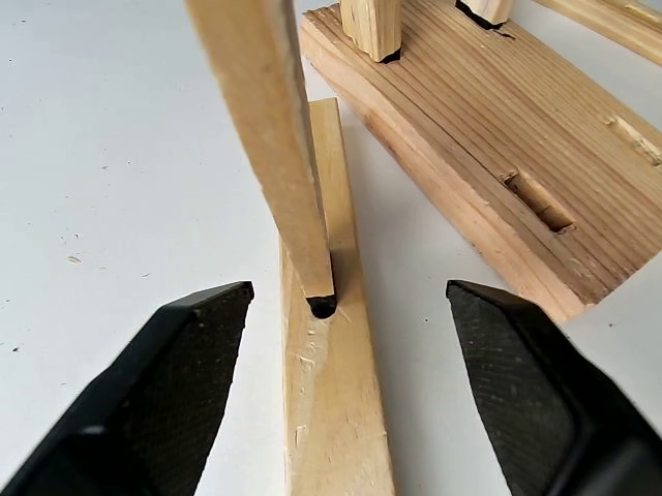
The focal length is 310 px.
**Question:** If I'm looking through this camera, how far away is the spot at pixel [325, 337], in mm? No need to be exact. Return JSON.
**Answer:** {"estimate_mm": 121}

**Question:** the depth at the spot at pixel [464, 115], in mm? No need to be exact. Return JSON.
**Answer:** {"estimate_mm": 177}

**Question:** Q: distance between the spot at pixel [122, 177] and the spot at pixel [325, 337], in mm? No need to be exact. Return JSON.
**Answer:** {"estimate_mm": 140}

**Question:** How far from the camera would you say the spot at pixel [360, 101] is, in mm? No need to be exact. Return JSON.
**Answer:** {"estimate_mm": 190}

